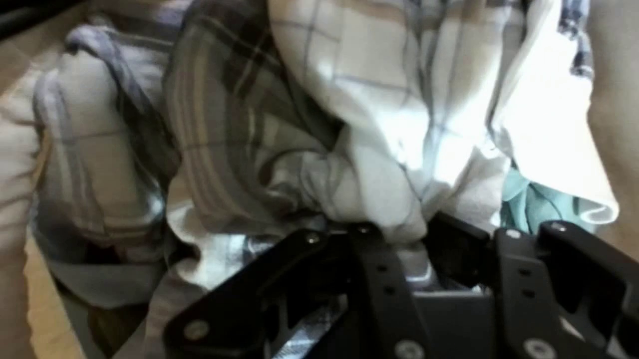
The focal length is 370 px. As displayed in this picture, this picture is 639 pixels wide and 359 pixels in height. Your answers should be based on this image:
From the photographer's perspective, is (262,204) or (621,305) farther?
(262,204)

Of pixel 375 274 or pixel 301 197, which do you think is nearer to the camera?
pixel 375 274

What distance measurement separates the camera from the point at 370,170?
116 mm

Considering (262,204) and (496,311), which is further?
(262,204)

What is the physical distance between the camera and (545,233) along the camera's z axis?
4.50 inches

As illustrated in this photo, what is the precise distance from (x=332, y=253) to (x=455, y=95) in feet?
0.214

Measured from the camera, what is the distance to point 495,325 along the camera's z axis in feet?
0.262

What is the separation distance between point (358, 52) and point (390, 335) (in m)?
0.082

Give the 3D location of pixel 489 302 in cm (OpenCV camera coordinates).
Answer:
(4.0, 2.9, 8.7)

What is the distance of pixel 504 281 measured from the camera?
0.091 meters

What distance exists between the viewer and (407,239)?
0.123 m

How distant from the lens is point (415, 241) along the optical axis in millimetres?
126

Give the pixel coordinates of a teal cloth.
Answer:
(541, 201)

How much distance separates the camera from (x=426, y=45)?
122mm

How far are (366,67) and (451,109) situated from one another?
0.103 feet

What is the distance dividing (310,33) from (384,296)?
0.259ft

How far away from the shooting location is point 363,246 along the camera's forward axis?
113 millimetres

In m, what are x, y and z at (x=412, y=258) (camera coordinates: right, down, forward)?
(0.030, 0.026, 0.121)
